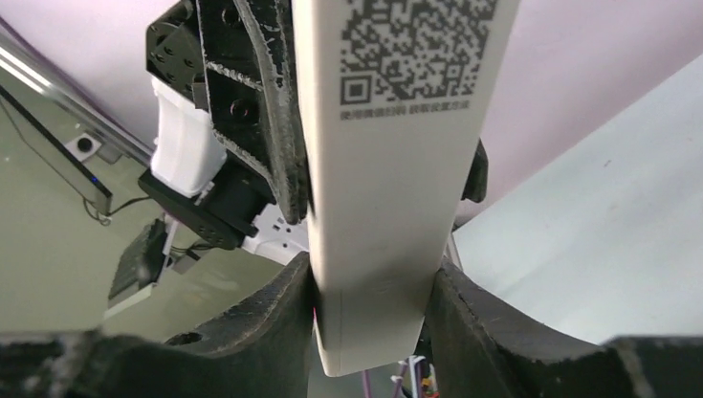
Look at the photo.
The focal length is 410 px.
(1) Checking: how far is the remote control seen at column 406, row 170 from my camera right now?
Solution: 8.6 centimeters
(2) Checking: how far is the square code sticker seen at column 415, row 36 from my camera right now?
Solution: 6.6 centimeters
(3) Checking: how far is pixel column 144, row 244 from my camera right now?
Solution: 75.9 centimeters
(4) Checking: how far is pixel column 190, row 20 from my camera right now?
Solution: 24.0 centimeters
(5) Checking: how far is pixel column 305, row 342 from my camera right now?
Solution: 10.1 centimeters
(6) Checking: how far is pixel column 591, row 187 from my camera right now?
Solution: 58.6 centimeters
